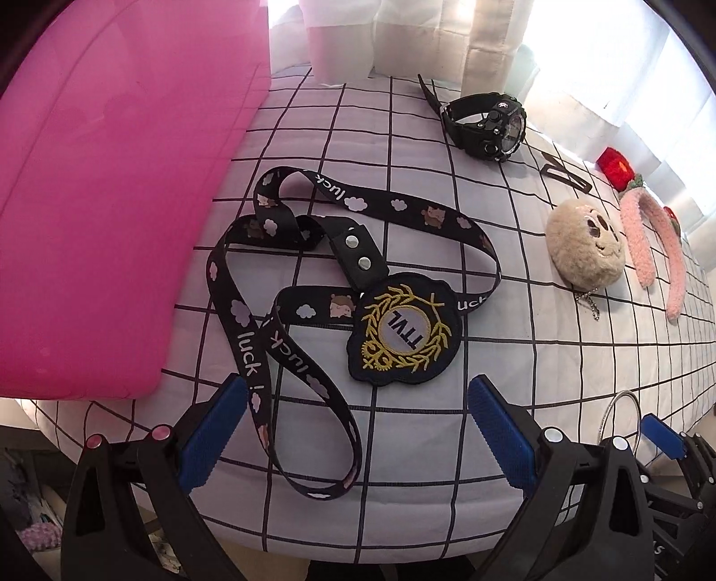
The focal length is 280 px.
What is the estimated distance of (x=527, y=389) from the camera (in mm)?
130

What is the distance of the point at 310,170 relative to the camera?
172mm

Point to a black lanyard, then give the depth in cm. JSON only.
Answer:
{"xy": [313, 286], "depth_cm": 14.0}

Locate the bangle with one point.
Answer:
(620,413)

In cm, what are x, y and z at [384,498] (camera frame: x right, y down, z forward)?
(1.3, 9.8, 10.9)

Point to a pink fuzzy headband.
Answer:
[637, 234]

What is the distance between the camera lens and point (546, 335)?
0.462 feet

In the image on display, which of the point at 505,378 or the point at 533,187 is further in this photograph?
the point at 533,187

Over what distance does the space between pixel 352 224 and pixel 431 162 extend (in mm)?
91

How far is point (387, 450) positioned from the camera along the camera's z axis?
0.388ft

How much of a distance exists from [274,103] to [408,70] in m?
0.149

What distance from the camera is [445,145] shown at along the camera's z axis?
7.42 inches

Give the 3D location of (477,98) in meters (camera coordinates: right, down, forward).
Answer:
(0.102, -0.172, 0.172)

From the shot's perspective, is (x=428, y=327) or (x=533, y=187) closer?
(x=428, y=327)

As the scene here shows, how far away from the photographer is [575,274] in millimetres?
135

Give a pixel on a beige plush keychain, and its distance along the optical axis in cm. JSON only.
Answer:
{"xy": [584, 248], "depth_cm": 12.1}

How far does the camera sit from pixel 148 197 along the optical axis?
0.091m

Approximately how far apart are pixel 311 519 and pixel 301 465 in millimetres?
31

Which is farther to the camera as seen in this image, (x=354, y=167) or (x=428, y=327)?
(x=354, y=167)

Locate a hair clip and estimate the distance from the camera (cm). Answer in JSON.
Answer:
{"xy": [566, 176], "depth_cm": 19.4}

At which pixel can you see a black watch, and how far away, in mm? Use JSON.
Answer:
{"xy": [486, 125], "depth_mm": 151}

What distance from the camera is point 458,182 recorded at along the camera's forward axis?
0.174m

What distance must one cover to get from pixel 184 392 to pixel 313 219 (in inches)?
4.62
